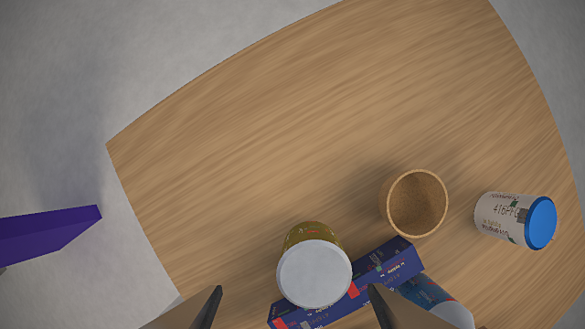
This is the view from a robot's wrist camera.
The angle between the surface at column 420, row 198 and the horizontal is 0 deg.
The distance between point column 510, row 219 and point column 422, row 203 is 13 cm.
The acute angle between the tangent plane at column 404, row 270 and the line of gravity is 90 deg.
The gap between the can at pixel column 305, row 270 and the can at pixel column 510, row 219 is 21 cm.
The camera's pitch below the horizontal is 87 deg.
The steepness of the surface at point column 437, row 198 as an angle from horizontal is 87 deg.
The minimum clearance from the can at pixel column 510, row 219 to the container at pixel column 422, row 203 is 8 cm.
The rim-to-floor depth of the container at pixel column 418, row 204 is 5 cm.
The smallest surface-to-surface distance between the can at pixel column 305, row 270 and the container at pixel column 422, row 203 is 6 cm.
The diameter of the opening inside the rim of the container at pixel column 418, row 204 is 8 cm.
